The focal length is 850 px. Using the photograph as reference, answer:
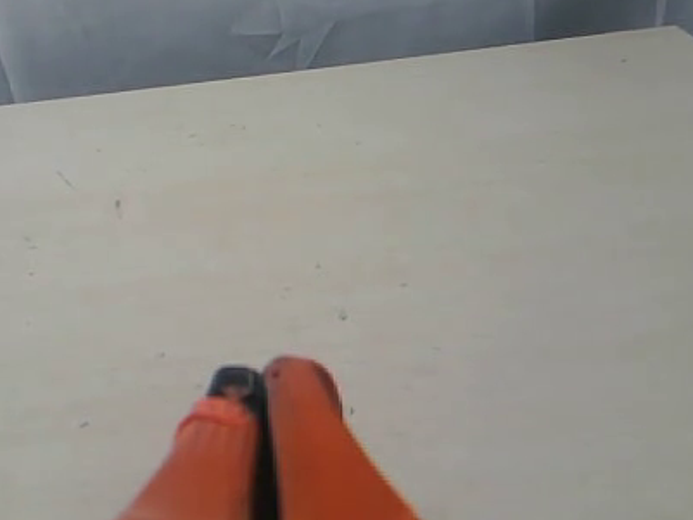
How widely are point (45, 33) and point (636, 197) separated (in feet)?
1.62

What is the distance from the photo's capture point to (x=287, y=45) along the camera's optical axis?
0.74m

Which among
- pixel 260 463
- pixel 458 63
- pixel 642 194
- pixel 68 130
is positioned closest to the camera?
pixel 260 463

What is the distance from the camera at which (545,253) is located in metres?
0.46

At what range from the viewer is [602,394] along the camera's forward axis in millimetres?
376

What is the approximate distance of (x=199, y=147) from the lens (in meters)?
0.58

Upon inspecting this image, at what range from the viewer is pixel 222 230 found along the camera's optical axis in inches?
19.29

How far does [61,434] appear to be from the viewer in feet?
1.20

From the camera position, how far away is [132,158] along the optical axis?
1.871 feet

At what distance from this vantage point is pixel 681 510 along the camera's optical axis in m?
0.33

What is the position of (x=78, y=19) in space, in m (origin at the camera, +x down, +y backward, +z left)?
(-0.204, -0.700, 0.228)

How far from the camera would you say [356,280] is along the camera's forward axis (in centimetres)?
44.4

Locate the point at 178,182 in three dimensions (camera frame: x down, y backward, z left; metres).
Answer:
(-0.050, -0.538, 0.108)

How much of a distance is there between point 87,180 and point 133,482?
26.3 centimetres

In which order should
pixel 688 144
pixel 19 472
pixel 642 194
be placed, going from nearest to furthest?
pixel 19 472 < pixel 642 194 < pixel 688 144

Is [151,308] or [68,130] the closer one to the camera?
[151,308]

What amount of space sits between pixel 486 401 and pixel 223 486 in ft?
0.99

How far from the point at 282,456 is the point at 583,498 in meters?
0.27

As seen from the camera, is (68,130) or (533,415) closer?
(533,415)

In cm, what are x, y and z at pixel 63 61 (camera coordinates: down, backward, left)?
(-17.3, -71.9, 24.7)

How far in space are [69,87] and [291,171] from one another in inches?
11.86

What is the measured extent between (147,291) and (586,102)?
0.34 metres

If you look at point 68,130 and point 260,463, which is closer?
point 260,463
